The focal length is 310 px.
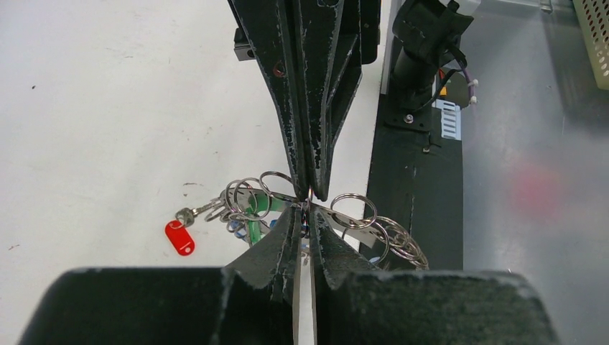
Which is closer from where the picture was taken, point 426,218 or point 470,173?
point 426,218

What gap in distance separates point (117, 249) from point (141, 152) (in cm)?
13.4

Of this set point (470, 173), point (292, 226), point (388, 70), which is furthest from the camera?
point (388, 70)

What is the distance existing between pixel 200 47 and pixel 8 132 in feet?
0.98

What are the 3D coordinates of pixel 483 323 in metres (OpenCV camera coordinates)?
(0.017, 0.014, 0.030)

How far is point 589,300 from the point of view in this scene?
36.5 cm

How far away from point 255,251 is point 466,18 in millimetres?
404

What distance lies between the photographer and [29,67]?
0.49 meters

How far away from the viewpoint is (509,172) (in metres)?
0.44

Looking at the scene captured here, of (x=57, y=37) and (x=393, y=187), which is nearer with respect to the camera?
(x=393, y=187)

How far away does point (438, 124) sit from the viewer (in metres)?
0.46

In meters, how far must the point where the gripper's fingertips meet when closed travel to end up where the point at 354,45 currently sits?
0.09

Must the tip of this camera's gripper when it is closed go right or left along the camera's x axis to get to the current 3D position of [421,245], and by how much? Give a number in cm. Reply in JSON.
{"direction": "right", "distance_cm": 14.0}

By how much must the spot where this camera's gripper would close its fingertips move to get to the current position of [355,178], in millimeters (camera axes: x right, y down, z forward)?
(65, -15, 272)

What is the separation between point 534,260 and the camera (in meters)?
0.38

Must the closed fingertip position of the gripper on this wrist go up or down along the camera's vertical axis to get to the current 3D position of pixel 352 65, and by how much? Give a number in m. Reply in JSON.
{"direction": "up", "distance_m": 0.076}

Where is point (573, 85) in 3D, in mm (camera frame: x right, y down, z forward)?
(440, -151, 511)

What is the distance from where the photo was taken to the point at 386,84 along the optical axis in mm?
497

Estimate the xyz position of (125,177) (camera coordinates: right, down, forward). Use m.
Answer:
(-0.245, 0.002, 0.412)

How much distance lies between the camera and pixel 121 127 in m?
0.45

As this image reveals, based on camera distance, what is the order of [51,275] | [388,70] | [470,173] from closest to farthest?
1. [51,275]
2. [470,173]
3. [388,70]

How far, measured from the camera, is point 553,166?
0.44m

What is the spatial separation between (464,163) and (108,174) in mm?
490

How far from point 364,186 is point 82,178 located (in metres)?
0.38

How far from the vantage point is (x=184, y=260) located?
37.0cm

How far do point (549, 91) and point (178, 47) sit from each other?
24.25 inches

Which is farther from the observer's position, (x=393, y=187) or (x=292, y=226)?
(x=393, y=187)
